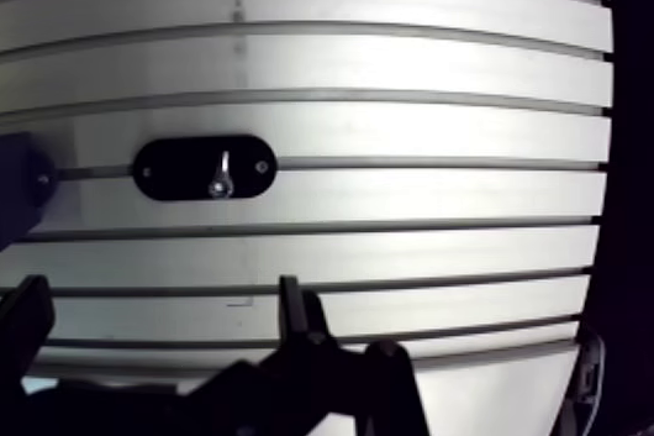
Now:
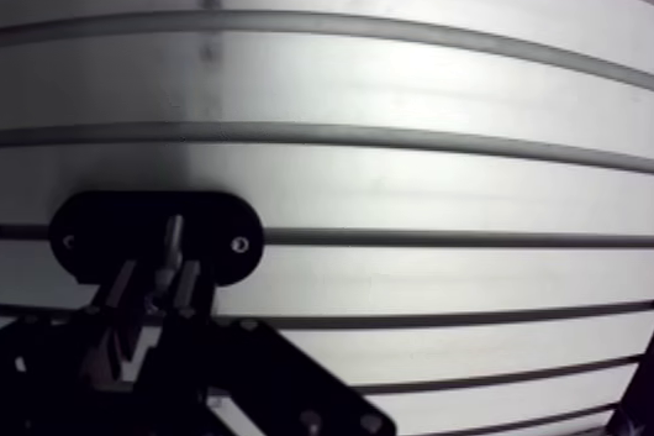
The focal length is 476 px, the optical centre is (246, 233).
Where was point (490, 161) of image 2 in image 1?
[426, 107]
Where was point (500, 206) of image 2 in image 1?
[438, 138]
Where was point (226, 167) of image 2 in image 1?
[251, 119]
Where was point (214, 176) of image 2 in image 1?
[243, 125]
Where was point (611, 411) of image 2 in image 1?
[576, 323]
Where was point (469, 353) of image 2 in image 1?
[436, 255]
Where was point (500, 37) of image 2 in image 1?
[424, 26]
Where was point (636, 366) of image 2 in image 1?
[588, 278]
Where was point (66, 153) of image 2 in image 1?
[146, 115]
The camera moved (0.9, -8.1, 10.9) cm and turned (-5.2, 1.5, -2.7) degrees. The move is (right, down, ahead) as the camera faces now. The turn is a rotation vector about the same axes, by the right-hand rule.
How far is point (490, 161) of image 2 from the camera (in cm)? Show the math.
Same point in image 1: (426, 107)
Lens distortion: too large to triangulate
Estimated depth ~ 21.0 cm
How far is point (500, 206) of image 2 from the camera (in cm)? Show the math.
Same point in image 1: (438, 138)
Lens distortion: too large to triangulate
Estimated depth ~ 21.9 cm
